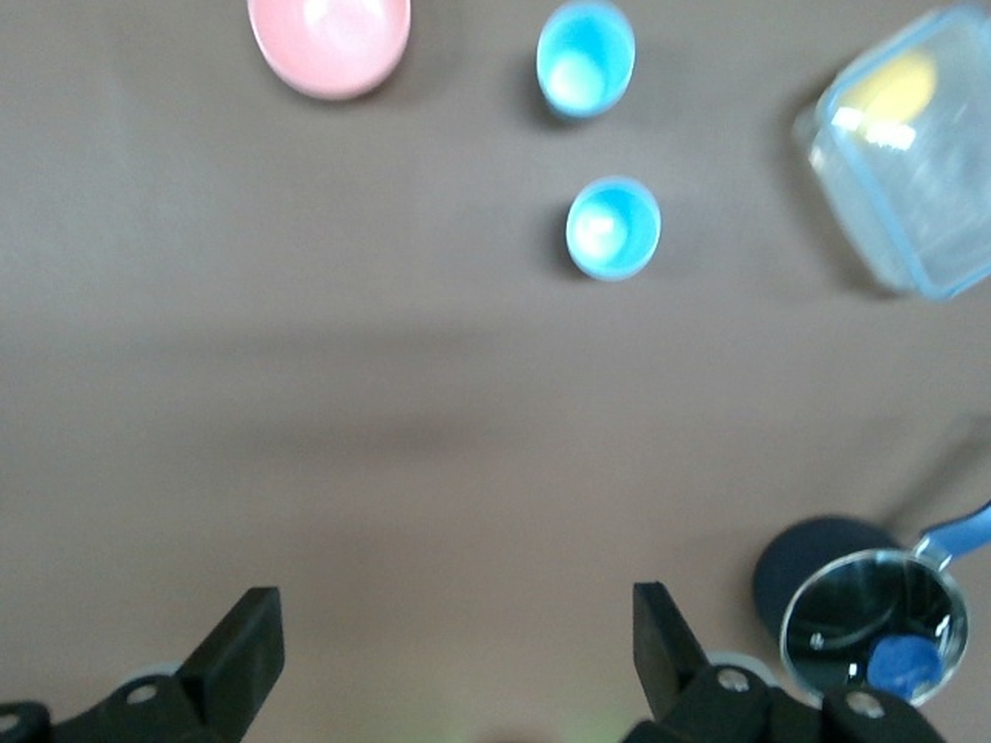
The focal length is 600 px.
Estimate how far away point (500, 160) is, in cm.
56.4
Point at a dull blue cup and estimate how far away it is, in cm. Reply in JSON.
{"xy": [586, 47], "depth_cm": 53.1}
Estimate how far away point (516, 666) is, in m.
0.67
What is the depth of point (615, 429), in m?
0.61
